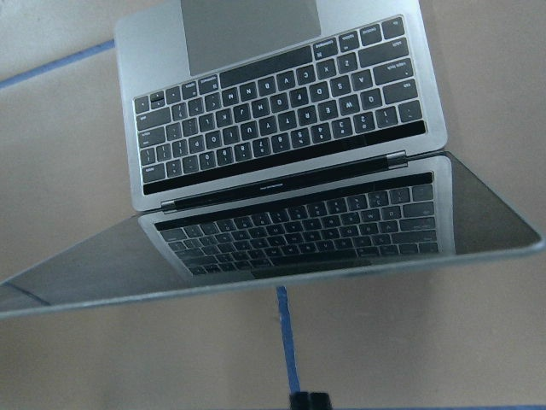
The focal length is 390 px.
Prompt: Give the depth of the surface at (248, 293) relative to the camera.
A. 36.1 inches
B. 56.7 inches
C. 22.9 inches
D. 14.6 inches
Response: D

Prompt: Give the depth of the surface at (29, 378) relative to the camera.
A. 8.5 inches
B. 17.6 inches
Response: B

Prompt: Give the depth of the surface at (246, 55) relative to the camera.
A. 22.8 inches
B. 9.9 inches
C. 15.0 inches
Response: C

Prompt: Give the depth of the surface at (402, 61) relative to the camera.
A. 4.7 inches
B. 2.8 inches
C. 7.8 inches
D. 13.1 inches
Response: D

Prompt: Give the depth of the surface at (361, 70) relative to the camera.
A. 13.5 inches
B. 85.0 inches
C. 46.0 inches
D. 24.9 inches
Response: A

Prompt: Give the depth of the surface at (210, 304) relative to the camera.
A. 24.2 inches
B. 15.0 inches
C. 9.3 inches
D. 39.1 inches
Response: B

